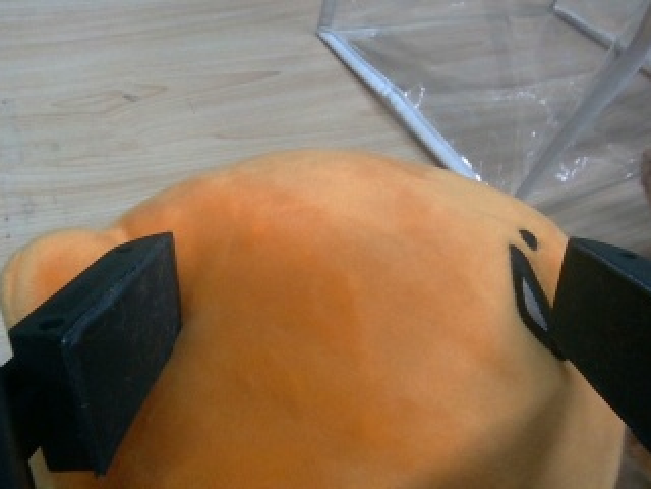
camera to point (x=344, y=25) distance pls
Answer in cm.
33.9
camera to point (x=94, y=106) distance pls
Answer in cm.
24.8
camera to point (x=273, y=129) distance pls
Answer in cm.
25.7
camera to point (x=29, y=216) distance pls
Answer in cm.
19.9
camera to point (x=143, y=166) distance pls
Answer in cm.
22.7
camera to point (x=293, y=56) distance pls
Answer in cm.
30.7
